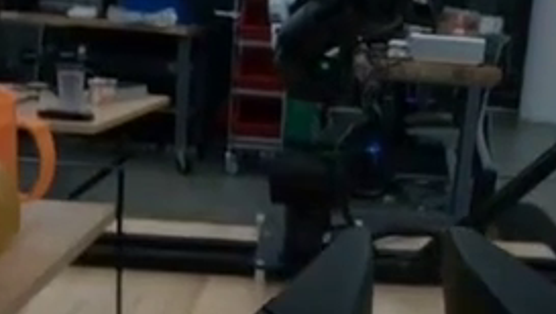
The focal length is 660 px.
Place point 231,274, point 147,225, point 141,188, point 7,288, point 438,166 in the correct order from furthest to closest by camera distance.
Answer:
point 141,188 > point 438,166 > point 147,225 > point 231,274 > point 7,288

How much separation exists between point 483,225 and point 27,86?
2018 mm

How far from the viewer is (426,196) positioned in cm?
291.3

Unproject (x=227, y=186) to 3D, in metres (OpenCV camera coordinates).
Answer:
(-0.282, 0.171, 3.920)

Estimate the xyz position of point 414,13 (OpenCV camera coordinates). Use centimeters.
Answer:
(14.9, -15.5, 70.0)

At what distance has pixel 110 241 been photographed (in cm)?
86.6

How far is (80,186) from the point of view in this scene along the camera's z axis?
12.275ft

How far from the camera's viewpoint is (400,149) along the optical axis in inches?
120.15

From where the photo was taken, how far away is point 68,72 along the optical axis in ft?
7.53

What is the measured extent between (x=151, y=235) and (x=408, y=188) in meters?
2.17

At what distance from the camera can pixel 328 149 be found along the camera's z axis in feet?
2.58

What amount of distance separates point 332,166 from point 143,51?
337.8 cm

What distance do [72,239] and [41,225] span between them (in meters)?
0.04

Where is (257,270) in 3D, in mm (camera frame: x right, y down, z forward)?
(-22, 136, 806)

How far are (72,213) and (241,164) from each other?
3.74 meters

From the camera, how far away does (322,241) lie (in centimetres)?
80.6

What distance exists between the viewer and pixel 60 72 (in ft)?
7.57

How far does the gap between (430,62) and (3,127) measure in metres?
2.11

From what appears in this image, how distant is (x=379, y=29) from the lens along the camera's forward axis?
2.268 feet

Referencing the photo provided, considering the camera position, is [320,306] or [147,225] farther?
[147,225]

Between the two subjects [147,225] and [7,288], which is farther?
[147,225]

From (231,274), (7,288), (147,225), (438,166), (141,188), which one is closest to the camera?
(7,288)
